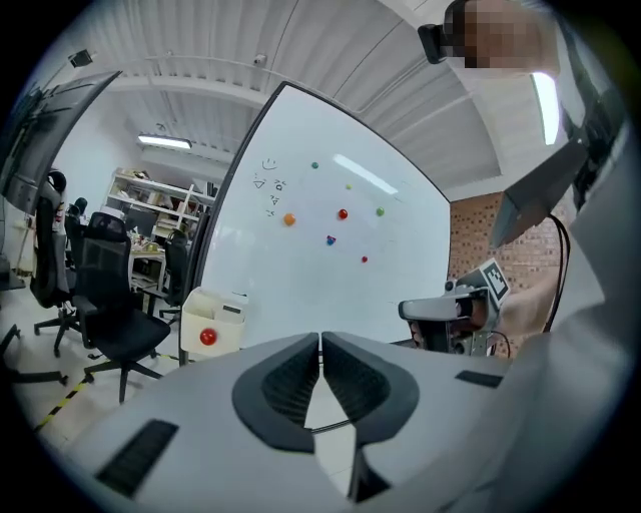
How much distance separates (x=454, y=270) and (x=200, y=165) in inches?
193.22

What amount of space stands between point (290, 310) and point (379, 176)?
574 millimetres

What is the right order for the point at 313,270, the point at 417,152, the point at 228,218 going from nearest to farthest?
the point at 228,218
the point at 313,270
the point at 417,152

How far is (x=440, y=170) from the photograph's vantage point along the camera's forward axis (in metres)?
1.81

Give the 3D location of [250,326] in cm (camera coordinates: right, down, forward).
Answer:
(-17.3, 18.4, 34.4)

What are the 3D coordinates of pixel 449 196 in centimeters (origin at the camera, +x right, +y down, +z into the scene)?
(202.6, -89.2, 183.6)

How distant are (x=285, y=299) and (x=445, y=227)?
3.355 feet

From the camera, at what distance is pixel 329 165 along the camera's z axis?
442 mm

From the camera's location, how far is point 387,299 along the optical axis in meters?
0.55

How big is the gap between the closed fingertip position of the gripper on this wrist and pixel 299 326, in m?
0.33

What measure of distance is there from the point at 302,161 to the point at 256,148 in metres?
0.14

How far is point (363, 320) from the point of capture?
0.49 meters

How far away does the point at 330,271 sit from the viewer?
1.444 feet

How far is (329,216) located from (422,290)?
1.995ft

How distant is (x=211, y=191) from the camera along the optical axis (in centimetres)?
258.8

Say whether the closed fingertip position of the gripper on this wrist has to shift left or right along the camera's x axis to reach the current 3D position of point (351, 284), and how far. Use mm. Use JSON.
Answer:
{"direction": "right", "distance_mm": 95}

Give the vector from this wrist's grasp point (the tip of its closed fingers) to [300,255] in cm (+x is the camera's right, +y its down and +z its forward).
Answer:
(-5.6, -4.8, 29.3)

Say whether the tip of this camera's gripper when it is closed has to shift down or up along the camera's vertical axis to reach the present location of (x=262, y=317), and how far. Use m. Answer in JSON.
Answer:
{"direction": "down", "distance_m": 0.109}

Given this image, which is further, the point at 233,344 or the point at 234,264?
the point at 234,264

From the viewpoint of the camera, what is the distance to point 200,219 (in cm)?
28.9

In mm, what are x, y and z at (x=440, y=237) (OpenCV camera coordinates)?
(720, -96, 754)

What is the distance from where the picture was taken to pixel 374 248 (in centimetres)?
51.4

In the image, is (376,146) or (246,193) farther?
(376,146)

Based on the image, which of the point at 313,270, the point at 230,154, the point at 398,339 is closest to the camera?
the point at 313,270

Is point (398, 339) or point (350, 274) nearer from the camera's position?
point (350, 274)

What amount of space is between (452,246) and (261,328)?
96.10 inches

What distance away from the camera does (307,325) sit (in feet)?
1.34
